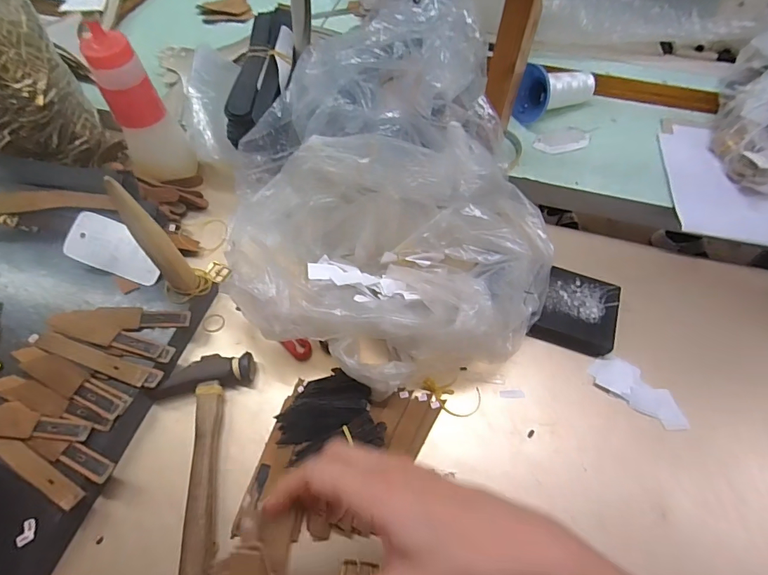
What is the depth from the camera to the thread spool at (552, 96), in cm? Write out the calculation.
Opposite edges: (516, 93), (594, 93)
Actual size parallel to the image plane ≈ 10.4 cm
Size in pixels = 594 - 516 = 78 px
Focal length ≈ 420 px
Distance = focal length * actual size / size in pixels = 420 * 10.4 / 78 = 56.0 cm
